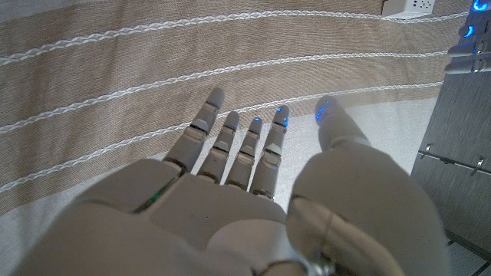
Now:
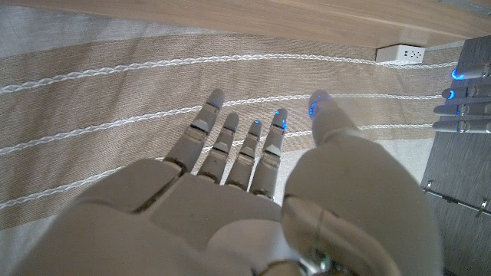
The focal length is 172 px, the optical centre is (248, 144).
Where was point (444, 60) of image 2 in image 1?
[455, 11]
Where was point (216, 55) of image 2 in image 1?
[211, 15]
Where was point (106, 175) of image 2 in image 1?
[111, 149]
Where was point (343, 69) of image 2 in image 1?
[346, 26]
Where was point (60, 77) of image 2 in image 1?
[47, 46]
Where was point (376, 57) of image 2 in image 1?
[382, 11]
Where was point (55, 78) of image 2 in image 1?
[43, 48]
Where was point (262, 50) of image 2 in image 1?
[260, 6]
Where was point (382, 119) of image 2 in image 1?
[385, 79]
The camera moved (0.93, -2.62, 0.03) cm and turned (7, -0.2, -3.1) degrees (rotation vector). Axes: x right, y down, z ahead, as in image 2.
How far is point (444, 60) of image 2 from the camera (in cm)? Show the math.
Same point in image 1: (455, 11)
Lens distortion: small, but non-square pixels can throw off triangulation
Estimated depth ≈ 66.0 cm
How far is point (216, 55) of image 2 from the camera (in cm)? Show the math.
Same point in image 1: (211, 15)
Lens distortion: small, but non-square pixels can throw off triangulation
Estimated depth ≈ 43.9 cm
